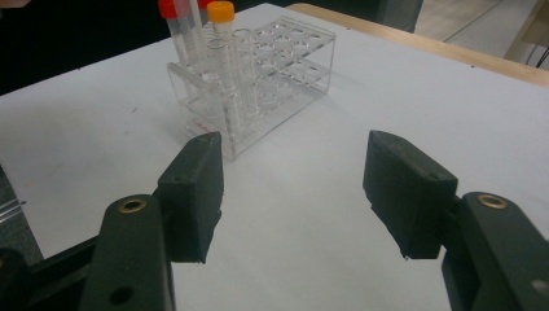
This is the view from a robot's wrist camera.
<question>Report the depth value at point (x=180, y=193).</question>
<answer>2.9 inches.</answer>
<question>How much more remote from the camera is point (x=148, y=109) than point (x=202, y=277)?</question>
<answer>5.4 inches.</answer>
<question>I want to know how far point (x=294, y=36) is from the camera.</question>
<answer>11.6 inches.</answer>
